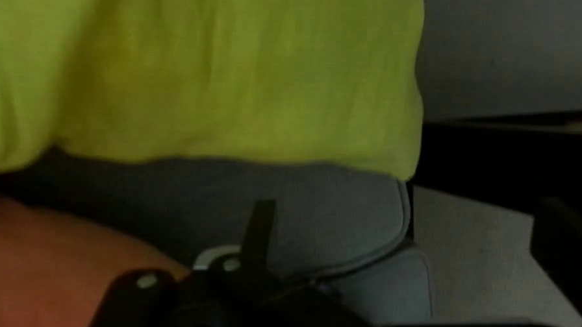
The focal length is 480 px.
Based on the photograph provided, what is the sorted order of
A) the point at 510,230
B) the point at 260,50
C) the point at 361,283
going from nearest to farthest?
the point at 260,50, the point at 361,283, the point at 510,230

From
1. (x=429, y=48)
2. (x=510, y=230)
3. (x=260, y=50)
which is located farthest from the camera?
(x=510, y=230)

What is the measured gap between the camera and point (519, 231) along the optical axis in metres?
1.250

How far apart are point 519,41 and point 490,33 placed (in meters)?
0.089

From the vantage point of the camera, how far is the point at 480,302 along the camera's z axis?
1.234 meters

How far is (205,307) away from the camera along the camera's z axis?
0.371 feet

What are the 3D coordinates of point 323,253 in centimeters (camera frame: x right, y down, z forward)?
(3.1, 8.3, 44.3)

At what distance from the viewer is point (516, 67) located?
42.19 inches

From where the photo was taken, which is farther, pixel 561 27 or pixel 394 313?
pixel 561 27

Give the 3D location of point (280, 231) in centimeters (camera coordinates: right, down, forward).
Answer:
(-0.9, 6.1, 42.4)

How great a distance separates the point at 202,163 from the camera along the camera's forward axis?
1.285 feet

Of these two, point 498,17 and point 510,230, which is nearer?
point 498,17

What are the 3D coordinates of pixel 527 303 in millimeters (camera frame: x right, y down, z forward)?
(653, 386, 1289)

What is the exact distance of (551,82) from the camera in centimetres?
111.5

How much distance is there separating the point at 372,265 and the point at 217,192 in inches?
6.83

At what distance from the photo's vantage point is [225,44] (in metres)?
0.264

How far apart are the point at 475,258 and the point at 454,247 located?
0.255 ft

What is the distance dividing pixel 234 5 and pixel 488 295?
120.6 cm

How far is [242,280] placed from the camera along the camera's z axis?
110 mm

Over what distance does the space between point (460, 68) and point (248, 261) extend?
3.282 ft

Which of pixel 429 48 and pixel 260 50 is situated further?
pixel 429 48

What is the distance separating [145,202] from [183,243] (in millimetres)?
46

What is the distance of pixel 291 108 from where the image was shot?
0.950 ft
